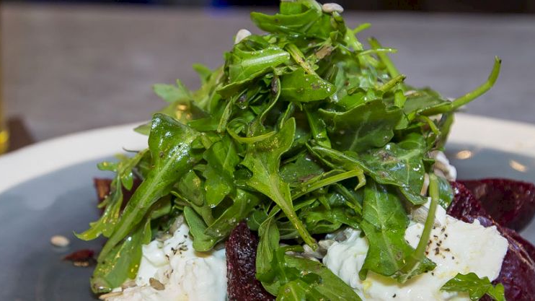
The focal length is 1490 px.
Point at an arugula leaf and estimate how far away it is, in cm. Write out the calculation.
Location: (162, 169)
Edges: (119, 237), (182, 123)
Span in pixels = sqrt((182 - 119)^2 + (237 - 123)^2) = 130 px
Actual span: about 3.9 cm
Distance = focal length * actual span / span in pixels = 1490 * 3.9 / 130 = 44.7 cm
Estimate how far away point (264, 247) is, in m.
0.433
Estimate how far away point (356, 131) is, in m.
0.446
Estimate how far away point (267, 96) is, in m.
0.451
